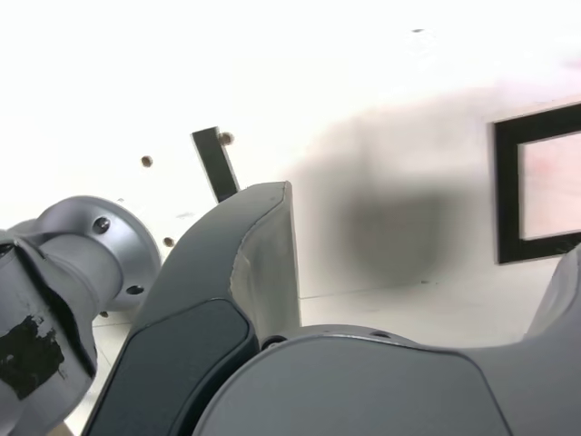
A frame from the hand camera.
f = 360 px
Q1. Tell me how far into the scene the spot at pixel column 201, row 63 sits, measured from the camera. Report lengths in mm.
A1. 224 mm

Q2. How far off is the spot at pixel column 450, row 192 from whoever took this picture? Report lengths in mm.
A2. 239 mm

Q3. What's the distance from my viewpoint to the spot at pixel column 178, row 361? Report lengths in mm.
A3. 63 mm

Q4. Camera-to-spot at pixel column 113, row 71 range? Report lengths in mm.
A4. 233 mm

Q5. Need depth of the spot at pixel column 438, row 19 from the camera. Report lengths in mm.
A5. 198 mm

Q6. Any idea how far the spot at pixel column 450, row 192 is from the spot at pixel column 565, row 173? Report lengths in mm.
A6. 70 mm

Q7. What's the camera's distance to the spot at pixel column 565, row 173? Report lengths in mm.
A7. 225 mm

